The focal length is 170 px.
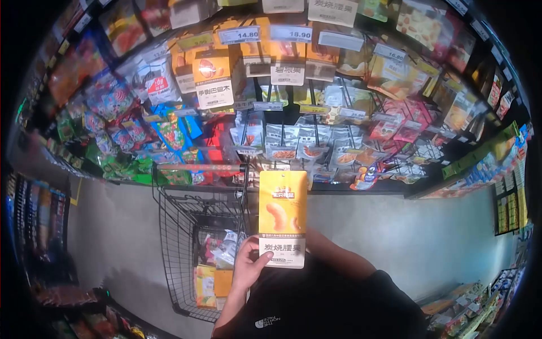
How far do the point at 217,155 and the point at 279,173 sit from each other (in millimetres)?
632

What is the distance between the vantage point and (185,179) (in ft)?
4.269

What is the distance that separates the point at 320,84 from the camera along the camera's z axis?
26.04 inches

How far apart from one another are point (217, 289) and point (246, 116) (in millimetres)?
925

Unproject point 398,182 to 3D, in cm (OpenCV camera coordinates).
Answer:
(115.3, 2.2, 128.6)

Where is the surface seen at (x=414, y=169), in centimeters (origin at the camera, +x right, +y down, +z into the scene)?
(112.2, -8.1, 103.3)

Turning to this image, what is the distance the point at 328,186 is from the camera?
4.374ft

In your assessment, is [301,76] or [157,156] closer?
[301,76]

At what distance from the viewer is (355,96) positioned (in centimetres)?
64.5

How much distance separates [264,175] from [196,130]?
0.532 metres

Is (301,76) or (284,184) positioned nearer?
(284,184)

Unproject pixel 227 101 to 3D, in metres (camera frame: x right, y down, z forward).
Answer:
(-0.132, -0.238, 0.478)

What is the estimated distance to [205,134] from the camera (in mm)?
909

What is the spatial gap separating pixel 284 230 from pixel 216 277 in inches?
23.36

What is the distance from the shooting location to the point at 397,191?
4.377 feet

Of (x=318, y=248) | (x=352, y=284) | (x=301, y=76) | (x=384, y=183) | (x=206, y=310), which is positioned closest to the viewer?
(x=352, y=284)

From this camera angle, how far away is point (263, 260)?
0.381m

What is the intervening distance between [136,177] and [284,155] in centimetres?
125.5

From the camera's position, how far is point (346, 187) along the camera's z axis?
1.335 meters

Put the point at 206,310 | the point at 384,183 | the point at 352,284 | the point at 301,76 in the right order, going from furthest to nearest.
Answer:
1. the point at 384,183
2. the point at 206,310
3. the point at 301,76
4. the point at 352,284

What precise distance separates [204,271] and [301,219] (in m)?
0.704

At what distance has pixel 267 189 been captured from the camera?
40.5 centimetres

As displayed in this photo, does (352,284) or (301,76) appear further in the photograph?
(301,76)
